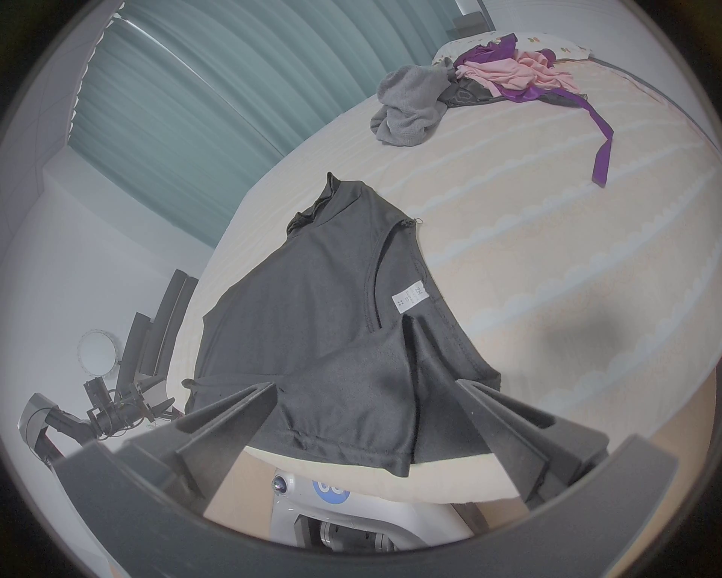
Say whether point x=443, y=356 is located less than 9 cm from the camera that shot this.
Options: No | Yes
No
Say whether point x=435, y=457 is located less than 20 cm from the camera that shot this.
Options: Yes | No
Yes
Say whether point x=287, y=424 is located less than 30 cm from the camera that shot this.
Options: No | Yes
Yes
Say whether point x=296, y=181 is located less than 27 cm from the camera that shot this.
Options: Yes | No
No
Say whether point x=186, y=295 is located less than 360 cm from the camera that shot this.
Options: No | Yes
Yes
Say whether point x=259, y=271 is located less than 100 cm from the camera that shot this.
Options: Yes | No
Yes
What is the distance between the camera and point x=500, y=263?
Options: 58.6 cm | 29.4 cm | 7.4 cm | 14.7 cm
14.7 cm
